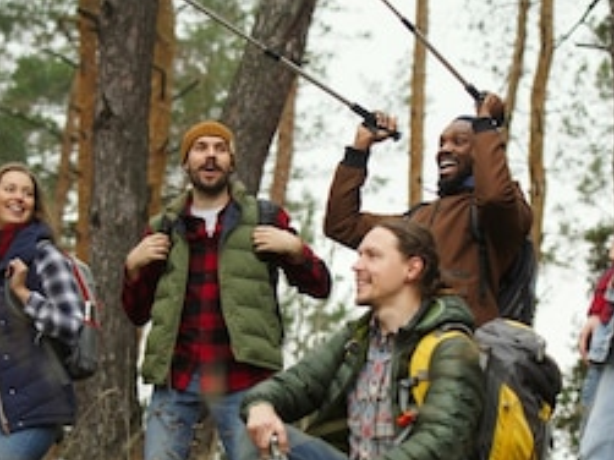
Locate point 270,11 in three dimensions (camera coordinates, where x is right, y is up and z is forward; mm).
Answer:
(-190, 1140, 9181)

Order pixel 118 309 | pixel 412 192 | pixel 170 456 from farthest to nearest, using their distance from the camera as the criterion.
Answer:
pixel 412 192, pixel 118 309, pixel 170 456

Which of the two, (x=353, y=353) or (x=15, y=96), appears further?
(x=15, y=96)

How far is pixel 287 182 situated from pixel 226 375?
1741 centimetres

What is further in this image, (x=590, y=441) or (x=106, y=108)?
(x=106, y=108)

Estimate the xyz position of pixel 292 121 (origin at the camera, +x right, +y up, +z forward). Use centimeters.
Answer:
(-20, 148, 2397)

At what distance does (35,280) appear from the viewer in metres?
7.06

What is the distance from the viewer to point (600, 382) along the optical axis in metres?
5.41

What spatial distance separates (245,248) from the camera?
6771 mm

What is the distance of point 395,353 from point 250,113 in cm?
378

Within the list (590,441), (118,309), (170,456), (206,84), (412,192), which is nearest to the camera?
(590,441)

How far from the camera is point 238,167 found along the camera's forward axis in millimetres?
9040

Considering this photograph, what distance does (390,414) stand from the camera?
220 inches

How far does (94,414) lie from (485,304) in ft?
7.64

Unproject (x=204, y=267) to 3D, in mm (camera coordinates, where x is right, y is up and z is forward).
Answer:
(-398, -148, 6813)

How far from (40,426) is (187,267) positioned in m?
0.84

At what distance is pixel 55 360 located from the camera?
691 centimetres

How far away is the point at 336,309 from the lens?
25896 mm

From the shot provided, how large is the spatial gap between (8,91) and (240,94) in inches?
709

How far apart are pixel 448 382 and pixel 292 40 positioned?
4.20m

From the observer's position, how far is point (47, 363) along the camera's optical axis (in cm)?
689

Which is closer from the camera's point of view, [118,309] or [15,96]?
[118,309]

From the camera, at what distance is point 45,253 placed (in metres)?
7.04
